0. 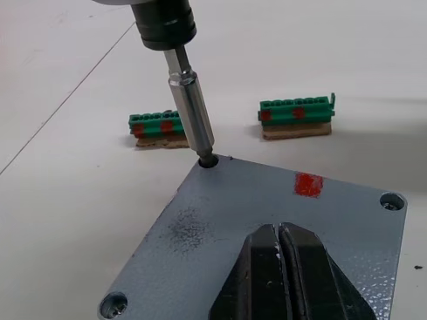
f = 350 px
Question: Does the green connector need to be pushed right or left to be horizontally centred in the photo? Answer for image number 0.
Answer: Left.

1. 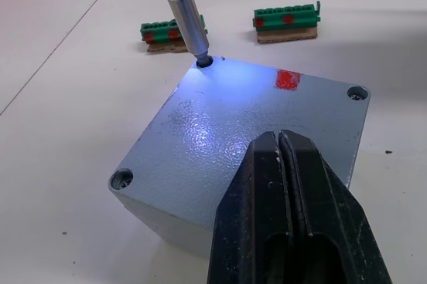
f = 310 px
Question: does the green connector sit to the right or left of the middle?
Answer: Right.

